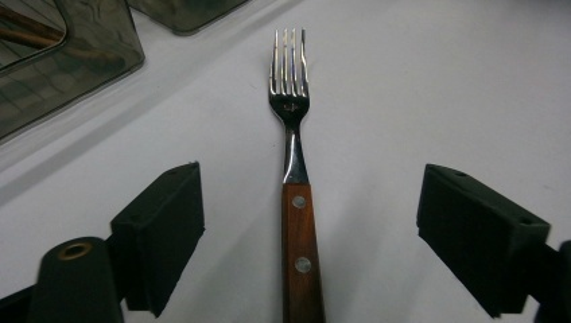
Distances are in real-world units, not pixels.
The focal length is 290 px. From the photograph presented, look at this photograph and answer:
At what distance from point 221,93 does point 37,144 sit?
0.095m

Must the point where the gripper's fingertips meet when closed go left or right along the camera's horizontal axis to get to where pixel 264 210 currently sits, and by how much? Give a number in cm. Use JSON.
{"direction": "left", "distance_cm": 1.9}

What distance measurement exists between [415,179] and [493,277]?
0.091 metres

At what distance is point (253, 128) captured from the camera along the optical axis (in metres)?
0.162

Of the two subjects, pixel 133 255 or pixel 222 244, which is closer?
pixel 133 255

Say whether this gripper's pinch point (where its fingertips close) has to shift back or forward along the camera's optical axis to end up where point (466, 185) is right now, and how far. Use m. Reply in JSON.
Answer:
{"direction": "back", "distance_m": 0.036}

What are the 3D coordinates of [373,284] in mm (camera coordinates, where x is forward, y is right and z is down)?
(121, 37, 51)

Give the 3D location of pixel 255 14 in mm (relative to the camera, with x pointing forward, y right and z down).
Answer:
(225, -23, -114)

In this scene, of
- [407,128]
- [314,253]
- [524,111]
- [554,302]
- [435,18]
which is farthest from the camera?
[435,18]

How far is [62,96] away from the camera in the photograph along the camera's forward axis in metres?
0.150

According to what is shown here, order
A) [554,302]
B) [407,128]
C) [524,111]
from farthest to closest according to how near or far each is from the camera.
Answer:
[524,111] → [407,128] → [554,302]

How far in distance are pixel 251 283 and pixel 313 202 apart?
46mm

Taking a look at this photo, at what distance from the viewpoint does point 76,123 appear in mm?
151

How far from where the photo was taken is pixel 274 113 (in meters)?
0.169

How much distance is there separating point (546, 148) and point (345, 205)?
0.138 metres

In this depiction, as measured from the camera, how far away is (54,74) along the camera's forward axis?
14.1 centimetres

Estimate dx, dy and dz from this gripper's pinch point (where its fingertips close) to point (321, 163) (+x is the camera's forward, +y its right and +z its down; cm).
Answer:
(4.0, 0.9, -0.6)

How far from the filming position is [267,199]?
0.138m

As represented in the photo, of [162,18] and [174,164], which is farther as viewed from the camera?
[162,18]

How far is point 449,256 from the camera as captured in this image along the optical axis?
80 millimetres

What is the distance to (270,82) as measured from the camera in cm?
18.2

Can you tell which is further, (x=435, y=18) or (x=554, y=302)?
(x=435, y=18)

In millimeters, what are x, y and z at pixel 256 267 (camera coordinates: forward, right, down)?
(120, -12, 44)

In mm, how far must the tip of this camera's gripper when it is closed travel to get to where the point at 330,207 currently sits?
32

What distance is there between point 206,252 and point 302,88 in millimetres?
112

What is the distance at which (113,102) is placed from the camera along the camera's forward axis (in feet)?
0.530
